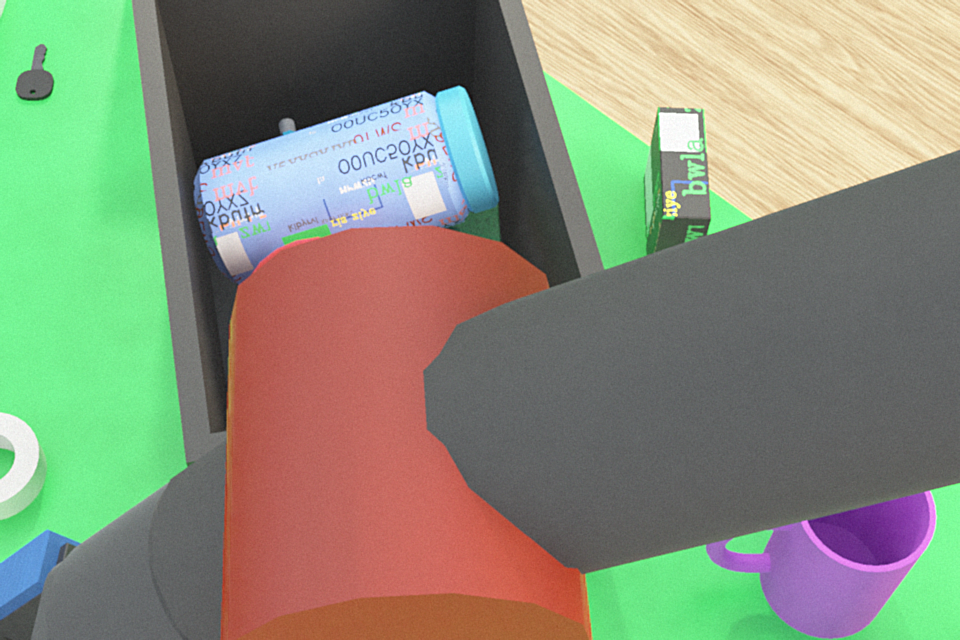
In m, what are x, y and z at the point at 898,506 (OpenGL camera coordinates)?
(0.212, -0.094, -0.728)

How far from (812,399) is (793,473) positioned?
0.067ft

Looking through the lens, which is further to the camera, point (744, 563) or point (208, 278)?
point (208, 278)

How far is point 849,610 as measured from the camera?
0.719 meters

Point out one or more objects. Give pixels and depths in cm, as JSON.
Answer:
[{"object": "mug", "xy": [829, 580], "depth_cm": 69.5}, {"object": "key", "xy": [35, 78], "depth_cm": 93.6}]

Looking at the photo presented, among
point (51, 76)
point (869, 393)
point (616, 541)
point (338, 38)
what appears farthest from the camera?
point (51, 76)

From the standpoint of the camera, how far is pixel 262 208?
71.2 centimetres

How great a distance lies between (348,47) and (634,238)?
20.9 centimetres

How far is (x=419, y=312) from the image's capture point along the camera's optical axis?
0.383m

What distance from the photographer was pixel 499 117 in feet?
2.676

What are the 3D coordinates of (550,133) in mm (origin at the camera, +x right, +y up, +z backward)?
(35, 92, -710)

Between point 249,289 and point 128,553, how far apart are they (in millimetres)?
93

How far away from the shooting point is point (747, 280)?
334 mm

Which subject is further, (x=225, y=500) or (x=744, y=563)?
(x=744, y=563)

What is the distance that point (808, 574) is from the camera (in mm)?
705

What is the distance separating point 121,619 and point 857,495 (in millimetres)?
225

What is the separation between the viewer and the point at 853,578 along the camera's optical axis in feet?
2.246

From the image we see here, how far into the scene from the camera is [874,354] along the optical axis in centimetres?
31.6
